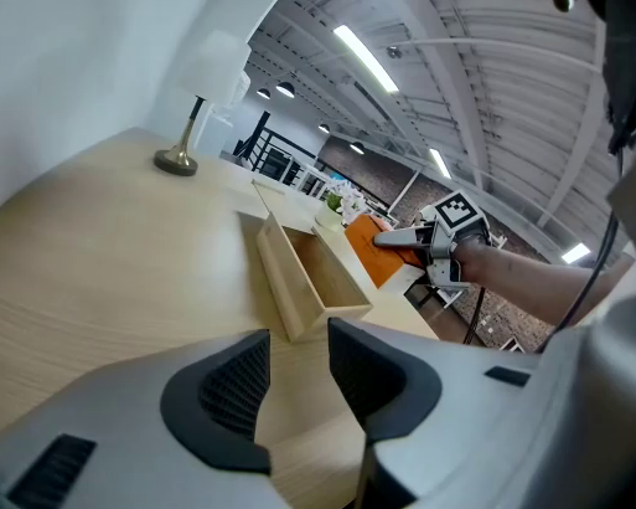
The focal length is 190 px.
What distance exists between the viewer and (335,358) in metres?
0.100

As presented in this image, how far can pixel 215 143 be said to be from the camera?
131.5 cm

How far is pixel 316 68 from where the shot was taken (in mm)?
3050

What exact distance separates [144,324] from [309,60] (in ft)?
16.375

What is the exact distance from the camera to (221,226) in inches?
13.84

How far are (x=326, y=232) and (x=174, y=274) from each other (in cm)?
57.1

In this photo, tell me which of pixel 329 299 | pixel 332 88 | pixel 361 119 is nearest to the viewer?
pixel 329 299

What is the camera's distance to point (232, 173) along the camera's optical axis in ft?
2.082

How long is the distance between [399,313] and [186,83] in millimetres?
819

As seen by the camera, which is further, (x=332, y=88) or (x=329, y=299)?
(x=332, y=88)

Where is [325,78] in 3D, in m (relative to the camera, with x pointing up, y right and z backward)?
(4.151, 0.292, -3.371)

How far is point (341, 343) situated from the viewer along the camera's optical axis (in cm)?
9.3

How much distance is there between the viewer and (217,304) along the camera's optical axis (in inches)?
8.79

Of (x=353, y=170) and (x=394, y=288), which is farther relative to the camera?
(x=353, y=170)

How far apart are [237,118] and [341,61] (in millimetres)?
3263

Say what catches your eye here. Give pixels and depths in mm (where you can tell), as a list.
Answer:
- pack [376,256]: 337 mm
- open wooden container [315,278]

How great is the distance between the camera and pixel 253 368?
8.1cm

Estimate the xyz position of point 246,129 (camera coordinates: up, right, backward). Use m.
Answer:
(3.545, -2.000, -4.380)
